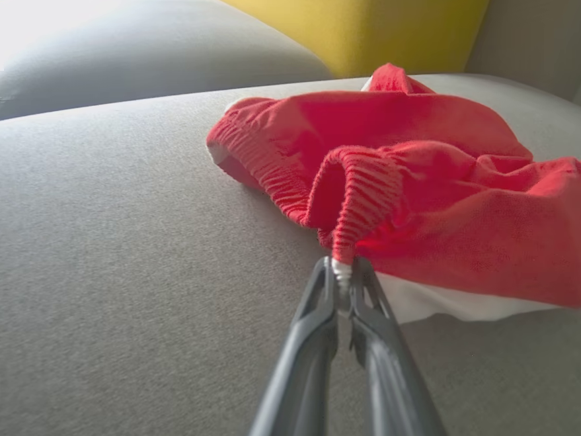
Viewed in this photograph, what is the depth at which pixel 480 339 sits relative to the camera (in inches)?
6.01

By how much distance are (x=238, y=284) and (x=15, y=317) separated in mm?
97

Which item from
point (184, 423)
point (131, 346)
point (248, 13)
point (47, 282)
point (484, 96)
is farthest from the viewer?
point (248, 13)

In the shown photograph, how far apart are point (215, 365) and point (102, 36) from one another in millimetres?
607

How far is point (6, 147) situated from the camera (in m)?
0.271

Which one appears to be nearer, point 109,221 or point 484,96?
point 109,221

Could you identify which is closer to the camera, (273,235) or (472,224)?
(472,224)

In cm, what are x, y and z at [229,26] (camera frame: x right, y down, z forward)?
(-12.0, -38.9, 69.8)

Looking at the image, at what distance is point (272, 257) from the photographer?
7.23 inches

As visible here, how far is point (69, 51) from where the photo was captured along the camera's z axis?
51.8 cm

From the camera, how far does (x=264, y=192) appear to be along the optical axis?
225 millimetres

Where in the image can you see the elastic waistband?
[361, 192]

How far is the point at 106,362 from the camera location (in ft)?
0.462

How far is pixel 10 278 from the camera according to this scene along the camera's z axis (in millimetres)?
171

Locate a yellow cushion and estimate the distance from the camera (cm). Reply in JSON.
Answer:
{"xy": [348, 20], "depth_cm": 62.1}

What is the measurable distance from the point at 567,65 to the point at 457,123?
67.9 centimetres

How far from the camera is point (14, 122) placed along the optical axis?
30.9 centimetres

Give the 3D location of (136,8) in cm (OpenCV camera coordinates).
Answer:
(-31.4, -43.3, 73.1)

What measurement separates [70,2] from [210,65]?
0.440 metres
